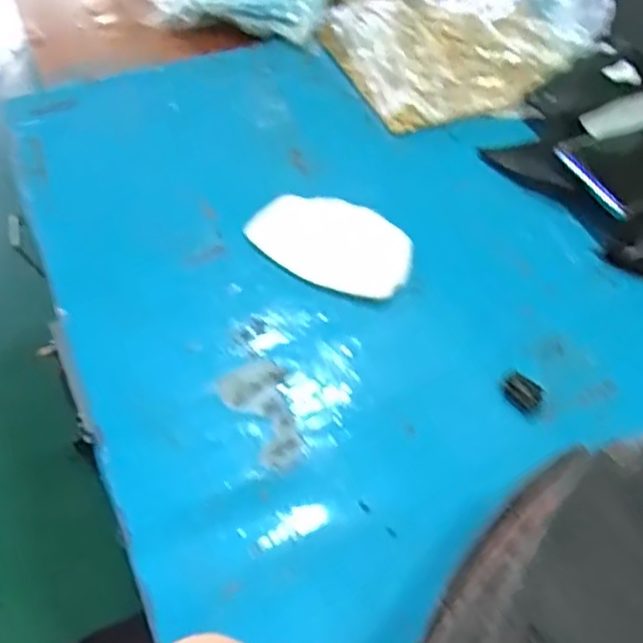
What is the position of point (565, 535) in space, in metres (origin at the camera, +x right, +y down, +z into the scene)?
(0.082, 0.072, 0.228)

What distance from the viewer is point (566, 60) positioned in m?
0.54

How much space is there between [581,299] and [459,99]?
200 mm

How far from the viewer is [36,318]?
56.93 inches

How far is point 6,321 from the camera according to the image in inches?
57.96

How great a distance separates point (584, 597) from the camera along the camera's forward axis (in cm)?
21.8

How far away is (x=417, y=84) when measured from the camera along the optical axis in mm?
529

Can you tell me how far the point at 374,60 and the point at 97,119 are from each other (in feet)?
0.71

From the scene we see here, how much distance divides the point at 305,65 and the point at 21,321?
3.631 ft

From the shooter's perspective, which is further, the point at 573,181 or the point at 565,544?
the point at 573,181

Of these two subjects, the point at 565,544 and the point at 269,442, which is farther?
the point at 269,442

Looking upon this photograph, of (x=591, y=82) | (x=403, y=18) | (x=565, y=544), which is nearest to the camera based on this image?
(x=565, y=544)

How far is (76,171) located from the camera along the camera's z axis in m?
0.47

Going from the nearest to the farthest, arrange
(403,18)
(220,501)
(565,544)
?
1. (565,544)
2. (220,501)
3. (403,18)

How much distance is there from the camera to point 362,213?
0.43 m

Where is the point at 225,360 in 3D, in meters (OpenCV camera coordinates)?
(-0.053, 0.021, 0.372)

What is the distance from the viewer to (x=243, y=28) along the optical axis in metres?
0.59

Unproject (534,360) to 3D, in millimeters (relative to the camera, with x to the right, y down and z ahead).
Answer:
(117, 21, 374)

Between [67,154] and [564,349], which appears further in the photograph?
[67,154]

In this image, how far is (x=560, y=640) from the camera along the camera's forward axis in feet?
0.69

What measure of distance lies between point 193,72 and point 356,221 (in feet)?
0.72

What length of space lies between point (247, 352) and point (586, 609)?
0.706ft

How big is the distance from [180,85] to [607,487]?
42.9cm
